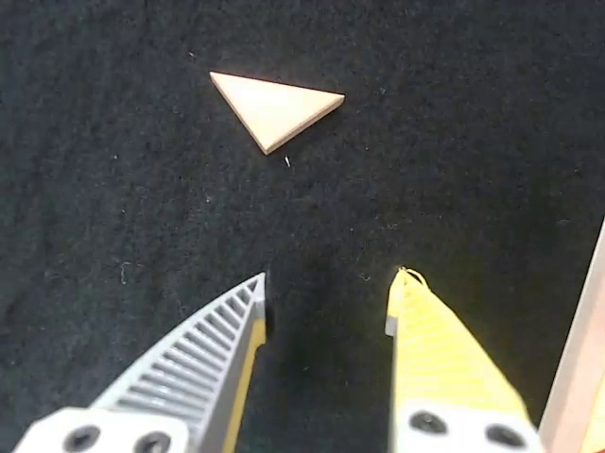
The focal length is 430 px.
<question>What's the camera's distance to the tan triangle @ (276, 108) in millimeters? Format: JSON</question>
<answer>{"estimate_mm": 154}</answer>
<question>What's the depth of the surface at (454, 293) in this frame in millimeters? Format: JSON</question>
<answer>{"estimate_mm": 155}</answer>
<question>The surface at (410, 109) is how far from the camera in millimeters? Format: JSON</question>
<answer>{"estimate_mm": 164}</answer>
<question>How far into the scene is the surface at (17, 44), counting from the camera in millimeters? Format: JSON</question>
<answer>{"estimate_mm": 165}</answer>
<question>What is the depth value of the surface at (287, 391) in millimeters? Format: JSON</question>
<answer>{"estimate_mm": 148}</answer>
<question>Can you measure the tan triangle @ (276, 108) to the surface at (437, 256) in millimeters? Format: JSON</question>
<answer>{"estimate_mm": 79}</answer>
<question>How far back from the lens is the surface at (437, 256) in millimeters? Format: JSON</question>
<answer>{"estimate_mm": 156}</answer>
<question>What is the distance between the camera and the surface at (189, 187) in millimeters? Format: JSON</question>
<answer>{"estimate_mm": 159}</answer>
